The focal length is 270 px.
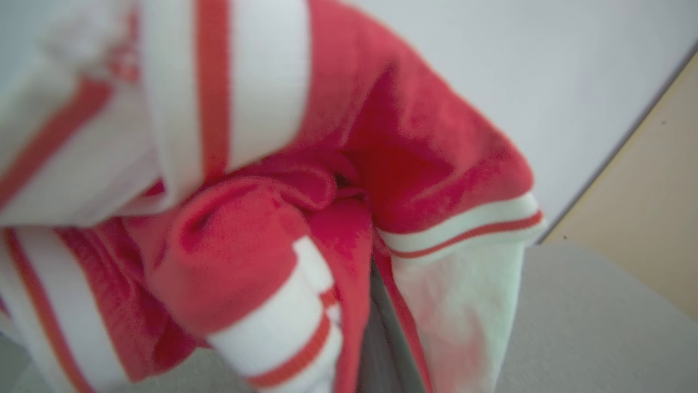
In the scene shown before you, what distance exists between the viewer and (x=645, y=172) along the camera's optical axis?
24.99 inches

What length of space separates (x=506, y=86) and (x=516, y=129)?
0.10m

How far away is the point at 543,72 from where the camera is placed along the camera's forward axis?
435mm

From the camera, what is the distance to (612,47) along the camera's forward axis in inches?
16.96

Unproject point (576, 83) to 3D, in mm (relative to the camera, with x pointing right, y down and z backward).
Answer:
(412, -242, -462)

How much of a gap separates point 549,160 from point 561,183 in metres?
0.11

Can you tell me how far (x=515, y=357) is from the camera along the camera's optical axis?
25.9 cm

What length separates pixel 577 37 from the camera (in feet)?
1.34

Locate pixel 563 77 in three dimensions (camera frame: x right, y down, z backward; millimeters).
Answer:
(375, -244, -447)

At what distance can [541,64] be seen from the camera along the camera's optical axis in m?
0.42

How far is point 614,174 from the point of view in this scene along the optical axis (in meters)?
0.65

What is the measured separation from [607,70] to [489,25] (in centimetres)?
28.5

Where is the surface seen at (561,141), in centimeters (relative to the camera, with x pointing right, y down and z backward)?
(44.5, -15.8, -54.2)

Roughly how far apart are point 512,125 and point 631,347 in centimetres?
37.9

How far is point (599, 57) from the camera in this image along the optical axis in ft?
1.44

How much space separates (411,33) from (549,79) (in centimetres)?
28.0

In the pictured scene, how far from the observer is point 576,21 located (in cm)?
39.0
